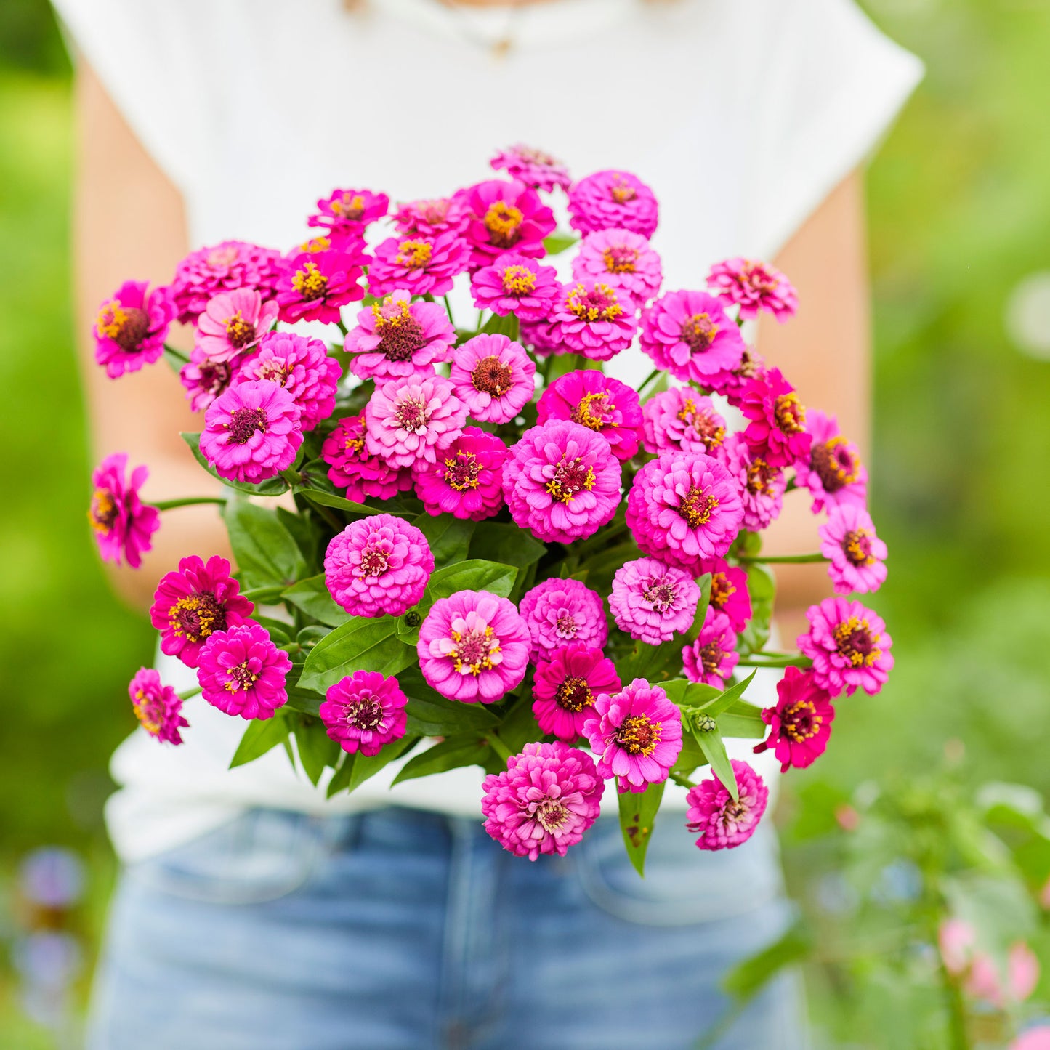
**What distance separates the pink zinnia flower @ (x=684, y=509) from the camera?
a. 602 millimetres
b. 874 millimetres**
a

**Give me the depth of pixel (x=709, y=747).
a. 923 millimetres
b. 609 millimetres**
b

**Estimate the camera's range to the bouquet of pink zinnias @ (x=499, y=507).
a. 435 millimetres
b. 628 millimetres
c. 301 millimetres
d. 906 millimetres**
b

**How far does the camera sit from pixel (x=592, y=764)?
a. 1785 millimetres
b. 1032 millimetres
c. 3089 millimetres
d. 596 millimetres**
d

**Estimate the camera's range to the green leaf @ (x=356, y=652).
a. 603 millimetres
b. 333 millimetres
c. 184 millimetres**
a

